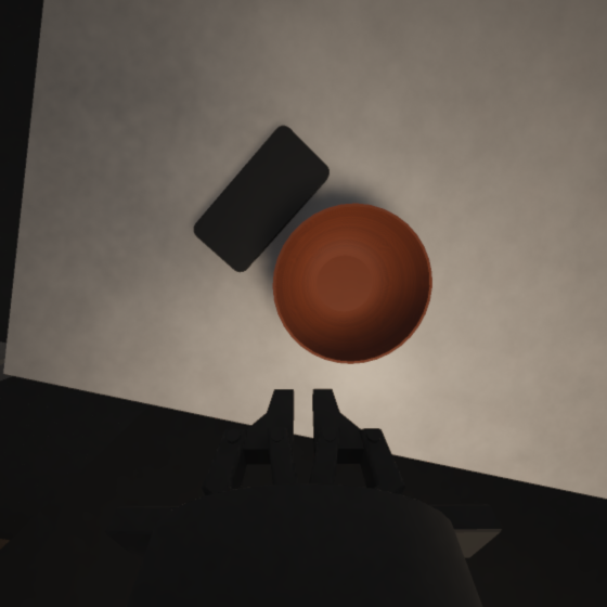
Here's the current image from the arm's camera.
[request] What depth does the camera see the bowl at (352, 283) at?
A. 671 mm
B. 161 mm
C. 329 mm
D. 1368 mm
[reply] C
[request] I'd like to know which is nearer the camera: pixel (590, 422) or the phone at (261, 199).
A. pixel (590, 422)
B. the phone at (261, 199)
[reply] B
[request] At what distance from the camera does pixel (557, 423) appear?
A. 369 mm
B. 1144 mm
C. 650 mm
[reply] A
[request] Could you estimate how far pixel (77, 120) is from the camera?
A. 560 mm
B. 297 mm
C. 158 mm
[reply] B
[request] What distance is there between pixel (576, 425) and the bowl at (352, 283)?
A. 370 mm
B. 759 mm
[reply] A
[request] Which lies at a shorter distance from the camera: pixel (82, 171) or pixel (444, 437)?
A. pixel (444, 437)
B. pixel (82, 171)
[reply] B
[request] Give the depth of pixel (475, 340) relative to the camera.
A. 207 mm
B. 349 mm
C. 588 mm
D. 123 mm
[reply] B
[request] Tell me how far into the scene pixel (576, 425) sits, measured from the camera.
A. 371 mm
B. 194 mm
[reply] A
